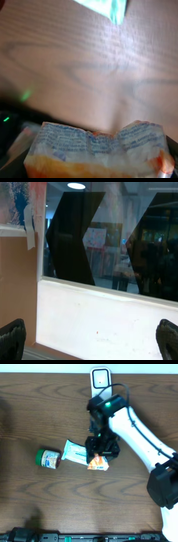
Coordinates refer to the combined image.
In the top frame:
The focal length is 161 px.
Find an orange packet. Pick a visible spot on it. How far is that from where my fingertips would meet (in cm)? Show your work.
Where the fingertips would meet: pixel (98, 147), depth ≈ 9.5 cm
Orange packet: pixel (100, 145), depth ≈ 7.9 cm
Forward = object depth - fingertip depth = 7.9 - 9.5 = -1.6 cm
Right of the fingertips ≈ 0.1 cm
Down from the fingertips ≈ -0.7 cm
Distance = √(forward² + right² + down²) = √((-1.6)² + 0.1² + (-0.7)²) = 1.7 cm
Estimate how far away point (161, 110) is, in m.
0.25
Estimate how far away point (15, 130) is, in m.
0.38
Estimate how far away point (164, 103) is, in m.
0.24
